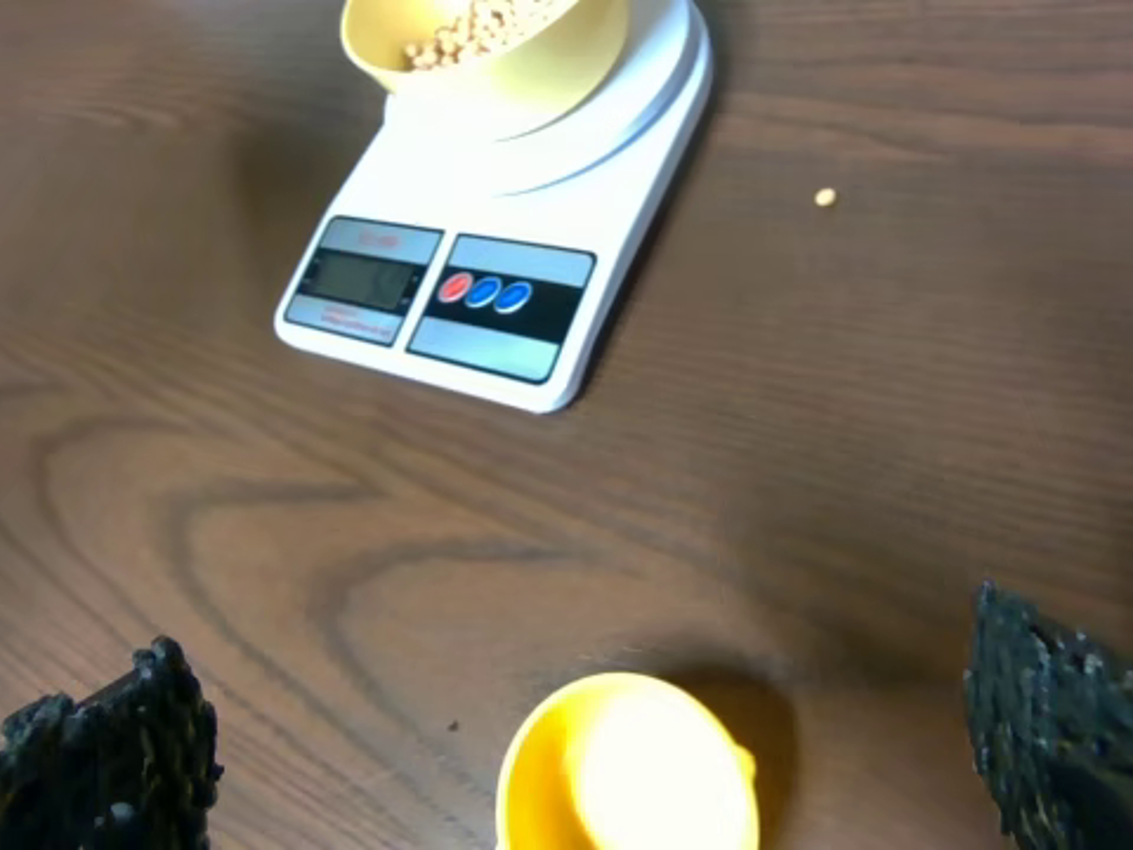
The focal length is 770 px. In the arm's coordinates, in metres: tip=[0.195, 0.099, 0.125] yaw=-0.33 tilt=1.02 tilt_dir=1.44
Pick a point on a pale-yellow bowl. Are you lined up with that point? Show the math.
Pale-yellow bowl: pixel (506, 93)
Where the gripper would land if it went straight down: (708, 803)
Error right in the image ≈ -0.043 m
Error up in the image ≈ 0.228 m
Image right, in the arm's axes = (cos(yaw), sin(yaw)) = (cos(-0.33), sin(-0.33)) = (0.946, -0.324)
Image up, in the arm's axes = (-sin(yaw), cos(yaw)) = (0.324, 0.946)
Move = error right × image right + error up × image up = -0.043 × (0.946, -0.324) + 0.228 × (0.324, 0.946) = (0.033, 0.230) m
New position = tip + move = (0.195, 0.099) + (0.033, 0.230) = (0.228, 0.329) m
Distance to move = √(0.033² + 0.230²) = 0.232 m
Lined up (within 0.02 m)? 0.232 ≥ 0.02, so no
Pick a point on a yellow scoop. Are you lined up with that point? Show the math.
Yellow scoop: pixel (626, 775)
Where the gripper would land if it went straight down: (708, 803)
Error right in the image ≈ -0.022 m
Error up in the image ≈ 0.008 m
Image right, in the arm's axes = (cos(yaw), sin(yaw)) = (cos(-0.33), sin(-0.33)) = (0.946, -0.324)
Image up, in the arm's axes = (-sin(yaw), cos(yaw)) = (0.324, 0.946)
Move = error right × image right + error up × image up = -0.022 × (0.946, -0.324) + 0.008 × (0.324, 0.946) = (-0.018, 0.015) m
New position = tip + move = (0.195, 0.099) + (-0.018, 0.015) = (0.177, 0.114) m
Distance to move = √((-0.018)² + 0.015²) = 0.023 m
Lined up (within 0.02 m)? 0.023 ≥ 0.02, so no
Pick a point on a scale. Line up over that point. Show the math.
Scale: pixel (454, 286)
Where the gripper would land if it went straight down: (708, 803)
Error right in the image ≈ -0.082 m
Error up in the image ≈ 0.187 m
Image right, in the arm's axes = (cos(yaw), sin(yaw)) = (cos(-0.33), sin(-0.33)) = (0.946, -0.324)
Image up, in the arm's axes = (-sin(yaw), cos(yaw)) = (0.324, 0.946)
Move = error right × image right + error up × image up = -0.082 × (0.946, -0.324) + 0.187 × (0.324, 0.946) = (-0.017, 0.203) m
New position = tip + move = (0.195, 0.099) + (-0.017, 0.203) = (0.178, 0.302) m
Distance to move = √((-0.017)² + 0.203²) = 0.204 m
Lined up already (within 0.02 m)? 0.204 ≥ 0.02, so no
